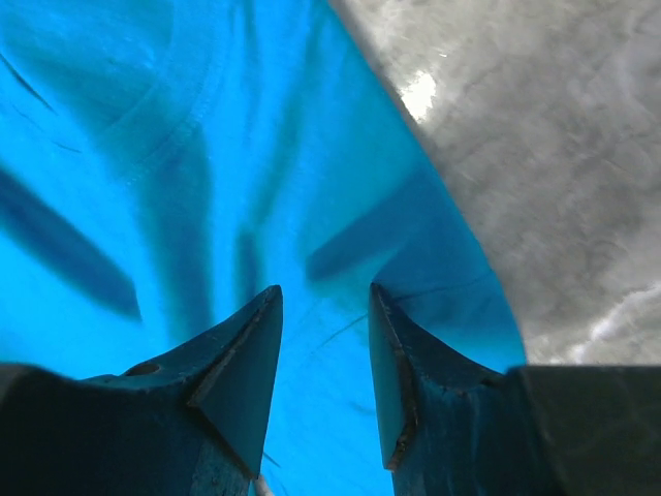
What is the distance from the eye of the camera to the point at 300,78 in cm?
12.0

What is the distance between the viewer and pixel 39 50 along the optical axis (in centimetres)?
14.7

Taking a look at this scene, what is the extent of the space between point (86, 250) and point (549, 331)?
230 mm

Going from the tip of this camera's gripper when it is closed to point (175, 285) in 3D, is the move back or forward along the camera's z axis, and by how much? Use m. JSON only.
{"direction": "forward", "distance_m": 0.024}

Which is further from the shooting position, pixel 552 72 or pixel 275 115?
pixel 275 115

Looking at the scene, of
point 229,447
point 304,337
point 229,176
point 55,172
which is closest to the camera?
point 229,447

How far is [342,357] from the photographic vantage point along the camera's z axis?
0.17m

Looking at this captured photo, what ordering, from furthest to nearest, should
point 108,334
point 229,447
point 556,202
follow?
1. point 108,334
2. point 556,202
3. point 229,447

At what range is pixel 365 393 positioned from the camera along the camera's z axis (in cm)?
17.7

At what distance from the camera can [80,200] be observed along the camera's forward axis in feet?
0.68

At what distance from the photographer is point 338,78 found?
116mm

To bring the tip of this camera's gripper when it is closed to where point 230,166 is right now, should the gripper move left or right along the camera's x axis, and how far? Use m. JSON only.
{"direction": "left", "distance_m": 0.034}

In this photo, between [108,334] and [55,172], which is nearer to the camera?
[55,172]

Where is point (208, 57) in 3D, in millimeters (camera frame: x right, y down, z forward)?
(-44, -63, 133)

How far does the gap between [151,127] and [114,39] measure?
3.2cm

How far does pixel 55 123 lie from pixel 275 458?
0.702 feet

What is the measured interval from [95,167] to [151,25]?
57 millimetres

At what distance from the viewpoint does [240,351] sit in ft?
0.29

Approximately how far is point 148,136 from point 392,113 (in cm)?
9.2

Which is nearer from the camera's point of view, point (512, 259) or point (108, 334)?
point (512, 259)

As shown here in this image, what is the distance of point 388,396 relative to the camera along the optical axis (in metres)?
0.09

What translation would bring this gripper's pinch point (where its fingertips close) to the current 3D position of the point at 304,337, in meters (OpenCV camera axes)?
(-0.010, 0.021, 0.027)

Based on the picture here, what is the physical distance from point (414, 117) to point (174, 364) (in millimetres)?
88

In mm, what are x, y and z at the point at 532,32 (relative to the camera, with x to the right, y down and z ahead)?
(45, -50, 94)

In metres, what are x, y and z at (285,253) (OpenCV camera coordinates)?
(-0.021, 0.003, 0.157)

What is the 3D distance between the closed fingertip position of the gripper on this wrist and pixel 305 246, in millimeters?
20

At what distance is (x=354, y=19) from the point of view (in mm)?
110
